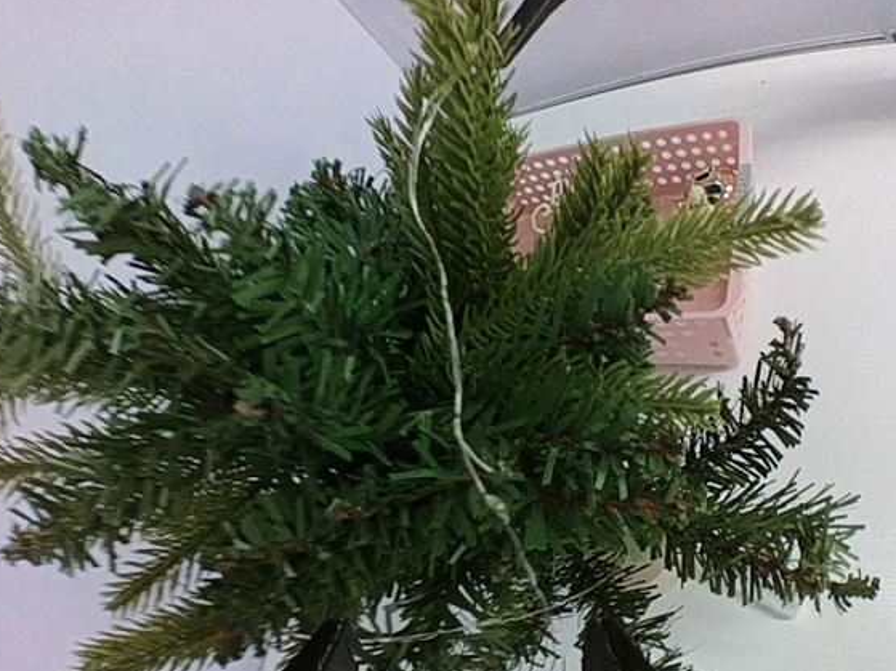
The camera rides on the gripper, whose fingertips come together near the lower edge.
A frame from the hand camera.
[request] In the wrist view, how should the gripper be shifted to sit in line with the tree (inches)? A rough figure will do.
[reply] left 2 inches and up 1 inch
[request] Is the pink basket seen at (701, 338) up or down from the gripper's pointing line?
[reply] down
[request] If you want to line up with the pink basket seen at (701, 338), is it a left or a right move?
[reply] right
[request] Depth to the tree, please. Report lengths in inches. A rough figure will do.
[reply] 5 inches
